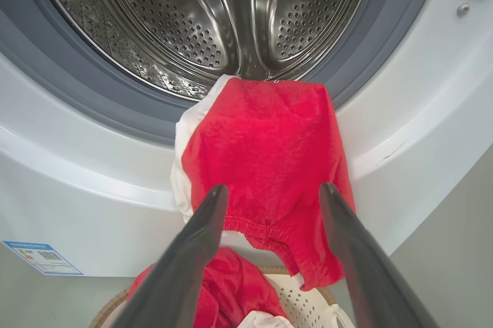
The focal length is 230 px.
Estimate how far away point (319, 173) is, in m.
0.193
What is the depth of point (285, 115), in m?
0.185
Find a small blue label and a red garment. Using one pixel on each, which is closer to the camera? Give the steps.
Small blue label: pixel (36, 253), depth ≈ 31.6 cm
Red garment: pixel (265, 150), depth ≈ 18.7 cm
Compare the depths: 18.7 < 31.6
Answer: red garment
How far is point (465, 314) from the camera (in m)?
0.389
